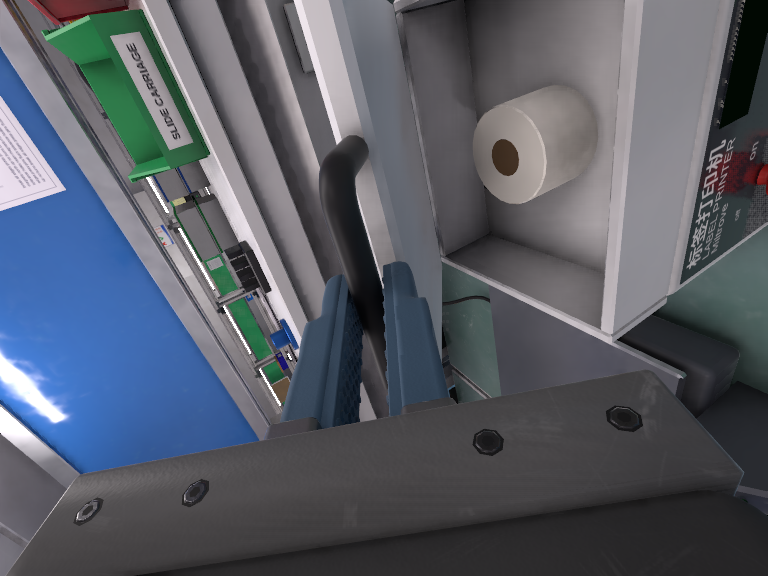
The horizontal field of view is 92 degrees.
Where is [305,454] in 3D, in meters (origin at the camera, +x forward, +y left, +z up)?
(0.066, 0.014, -0.029)

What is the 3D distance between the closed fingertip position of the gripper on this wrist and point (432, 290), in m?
0.115

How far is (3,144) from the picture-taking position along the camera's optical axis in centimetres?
47.7

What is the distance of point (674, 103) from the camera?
7.13 inches

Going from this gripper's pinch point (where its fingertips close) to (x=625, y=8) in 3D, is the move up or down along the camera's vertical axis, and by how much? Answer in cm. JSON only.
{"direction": "up", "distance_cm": 11.4}

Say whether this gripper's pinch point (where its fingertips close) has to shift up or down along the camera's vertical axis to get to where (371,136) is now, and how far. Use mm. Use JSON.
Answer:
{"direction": "up", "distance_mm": 59}

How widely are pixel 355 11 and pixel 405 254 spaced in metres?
0.098

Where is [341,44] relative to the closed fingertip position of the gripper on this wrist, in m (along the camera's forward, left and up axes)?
(-0.027, 0.010, 0.084)

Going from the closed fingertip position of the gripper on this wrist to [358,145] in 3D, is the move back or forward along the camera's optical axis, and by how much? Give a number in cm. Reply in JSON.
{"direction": "back", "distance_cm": 1.9}

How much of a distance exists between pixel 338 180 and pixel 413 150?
16.5 cm

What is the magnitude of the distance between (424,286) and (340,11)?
0.464 ft

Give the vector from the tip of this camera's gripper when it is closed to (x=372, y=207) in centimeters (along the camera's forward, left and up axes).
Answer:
(0.4, 0.0, 3.4)

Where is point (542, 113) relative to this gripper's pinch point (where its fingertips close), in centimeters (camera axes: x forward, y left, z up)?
(7.7, -10.3, 10.8)

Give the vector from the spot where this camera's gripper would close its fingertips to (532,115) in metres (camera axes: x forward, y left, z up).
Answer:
(0.075, -0.096, 0.106)

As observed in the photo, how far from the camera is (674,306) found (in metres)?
0.403

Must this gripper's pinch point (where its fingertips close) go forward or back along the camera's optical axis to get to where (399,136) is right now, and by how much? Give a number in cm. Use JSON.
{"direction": "forward", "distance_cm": 5.3}

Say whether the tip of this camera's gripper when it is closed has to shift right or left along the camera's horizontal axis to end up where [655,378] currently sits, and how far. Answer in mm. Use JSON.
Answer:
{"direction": "right", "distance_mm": 49}

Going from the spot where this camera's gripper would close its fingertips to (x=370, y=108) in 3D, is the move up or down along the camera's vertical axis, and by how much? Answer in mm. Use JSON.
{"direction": "up", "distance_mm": 69}

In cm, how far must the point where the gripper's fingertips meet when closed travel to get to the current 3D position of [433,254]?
15.7

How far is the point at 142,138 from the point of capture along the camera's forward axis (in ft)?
1.691
